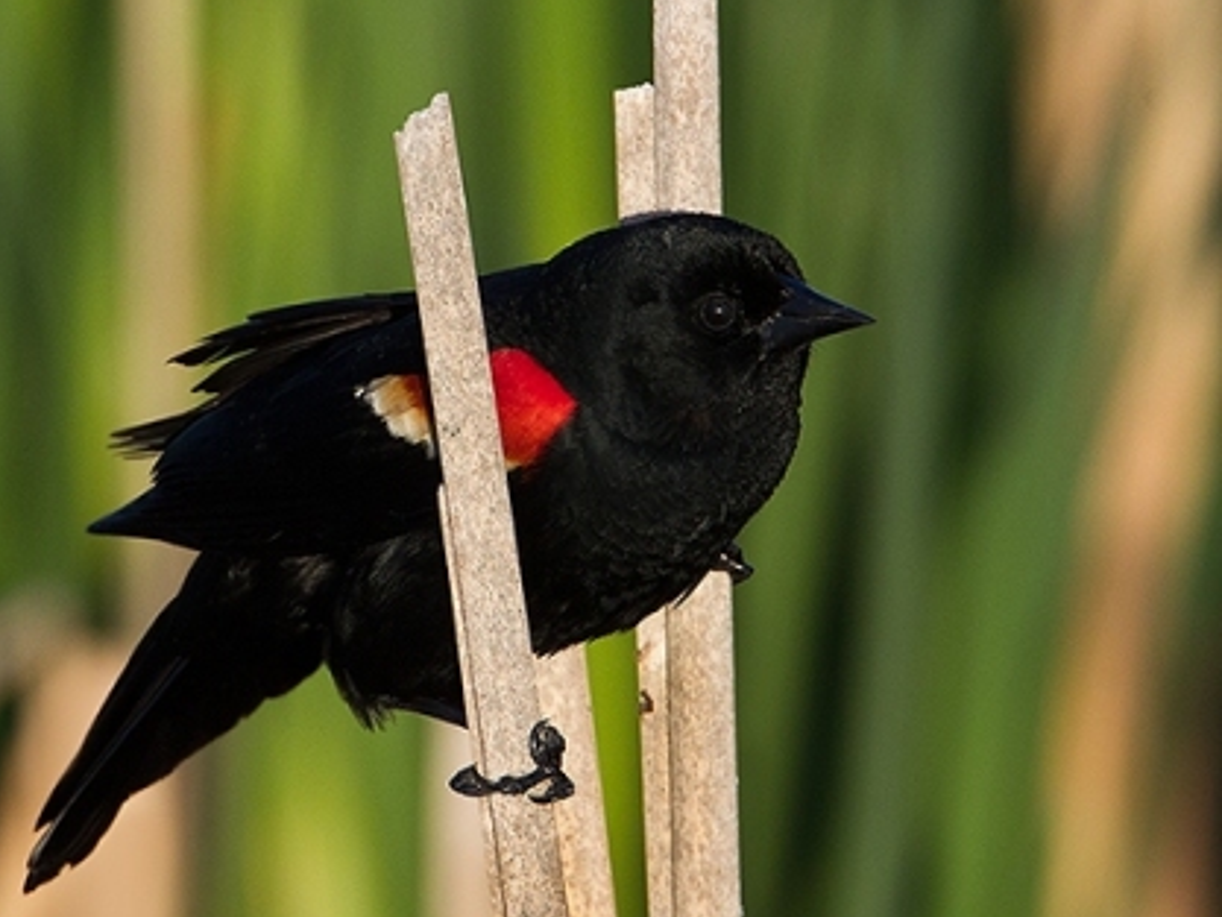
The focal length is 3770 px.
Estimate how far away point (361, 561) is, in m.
0.799
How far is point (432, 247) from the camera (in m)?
0.652
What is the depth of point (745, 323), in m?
0.740
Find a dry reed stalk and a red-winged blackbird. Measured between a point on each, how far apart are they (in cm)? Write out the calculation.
Dry reed stalk: at (505, 818), depth ≈ 65.3 cm
Red-winged blackbird: at (361, 479), depth ≈ 78.5 cm
Difference across the image ≈ 6.8 cm
Depth difference = 78.5 − 65.3 = 13.2 cm
Total distance = √(difference across the image² + depth difference²) = √(6.8² + 13.2²) = 14.8 cm
